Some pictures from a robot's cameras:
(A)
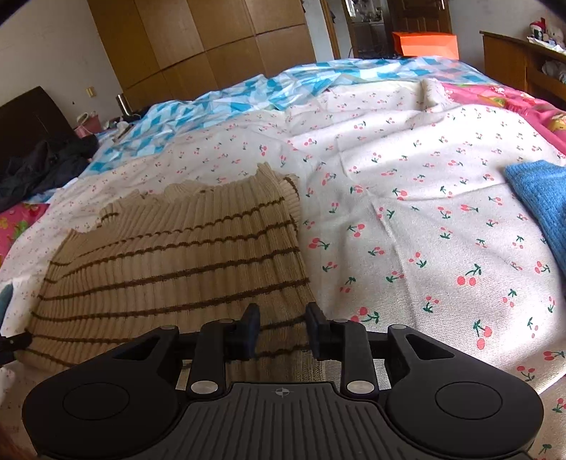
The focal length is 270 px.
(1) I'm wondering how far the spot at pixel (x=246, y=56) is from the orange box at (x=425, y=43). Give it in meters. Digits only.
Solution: 1.536
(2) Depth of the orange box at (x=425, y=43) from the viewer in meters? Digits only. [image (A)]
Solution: 0.721
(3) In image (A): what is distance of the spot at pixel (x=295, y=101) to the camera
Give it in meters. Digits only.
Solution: 0.577
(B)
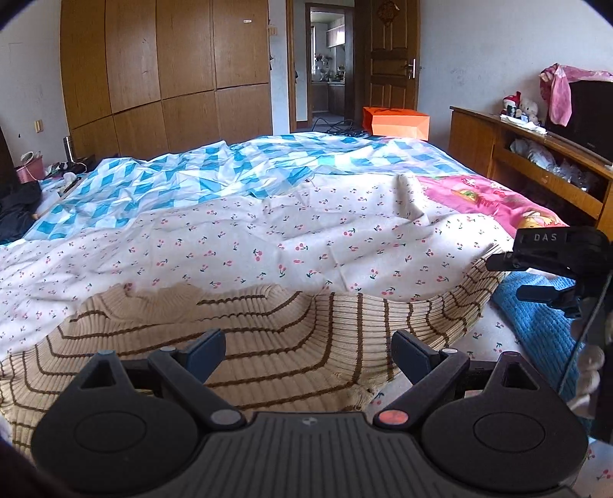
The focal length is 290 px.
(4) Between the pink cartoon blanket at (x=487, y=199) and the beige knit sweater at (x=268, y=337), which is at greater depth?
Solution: pink cartoon blanket
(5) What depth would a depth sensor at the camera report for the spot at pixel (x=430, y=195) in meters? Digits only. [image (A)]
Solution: 0.216
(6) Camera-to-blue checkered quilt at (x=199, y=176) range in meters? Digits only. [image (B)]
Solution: 0.664
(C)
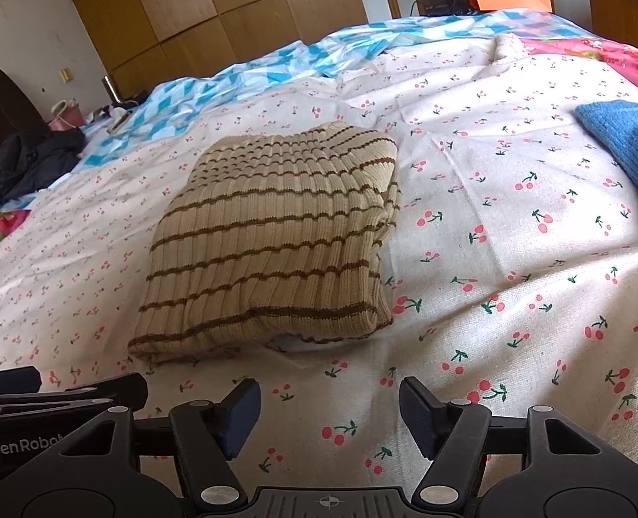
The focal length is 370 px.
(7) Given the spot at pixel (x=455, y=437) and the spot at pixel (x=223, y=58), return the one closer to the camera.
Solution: spot at pixel (x=455, y=437)
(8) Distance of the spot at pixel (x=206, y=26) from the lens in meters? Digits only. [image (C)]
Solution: 1.907
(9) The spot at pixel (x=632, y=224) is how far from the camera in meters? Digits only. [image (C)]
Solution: 0.189
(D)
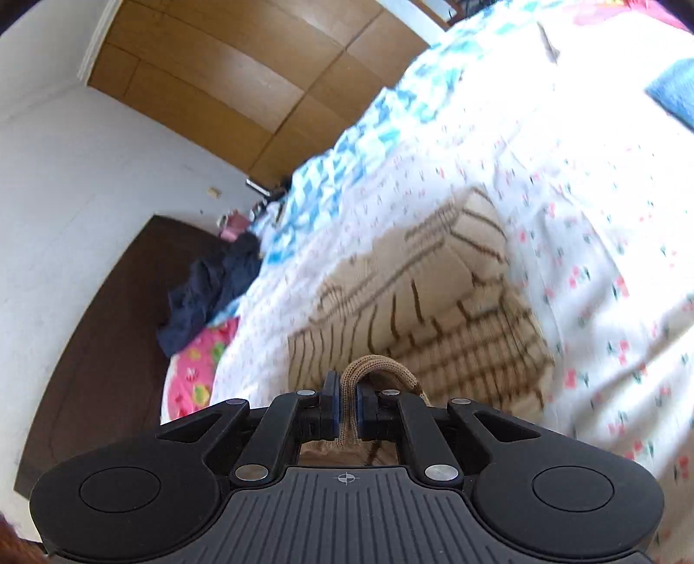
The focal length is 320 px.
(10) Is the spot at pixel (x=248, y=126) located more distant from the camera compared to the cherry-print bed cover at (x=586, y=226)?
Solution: yes
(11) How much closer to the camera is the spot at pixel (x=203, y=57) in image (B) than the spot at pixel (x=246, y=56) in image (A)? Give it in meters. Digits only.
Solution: 0.251
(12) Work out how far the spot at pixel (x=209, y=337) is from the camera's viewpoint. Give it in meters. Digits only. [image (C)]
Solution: 0.206
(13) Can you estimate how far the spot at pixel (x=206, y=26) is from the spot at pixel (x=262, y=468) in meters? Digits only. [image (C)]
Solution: 2.429
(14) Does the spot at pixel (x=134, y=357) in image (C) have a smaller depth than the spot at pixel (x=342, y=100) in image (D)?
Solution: yes
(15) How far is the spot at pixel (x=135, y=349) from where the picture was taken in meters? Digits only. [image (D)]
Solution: 1.056
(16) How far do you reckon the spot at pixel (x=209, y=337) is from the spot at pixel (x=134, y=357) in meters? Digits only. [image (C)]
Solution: 0.094
